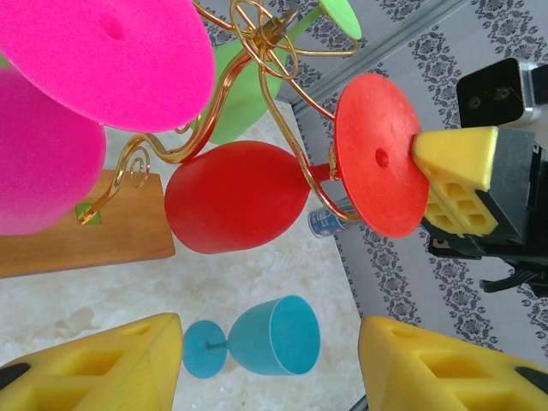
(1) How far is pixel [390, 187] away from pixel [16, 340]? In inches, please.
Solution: 14
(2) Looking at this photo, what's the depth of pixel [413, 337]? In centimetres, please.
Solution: 8
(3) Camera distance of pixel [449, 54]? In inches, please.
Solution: 28
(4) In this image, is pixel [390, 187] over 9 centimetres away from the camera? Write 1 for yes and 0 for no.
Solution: 1
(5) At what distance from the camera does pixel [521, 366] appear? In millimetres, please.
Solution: 64
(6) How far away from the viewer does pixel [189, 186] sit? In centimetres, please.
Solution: 23
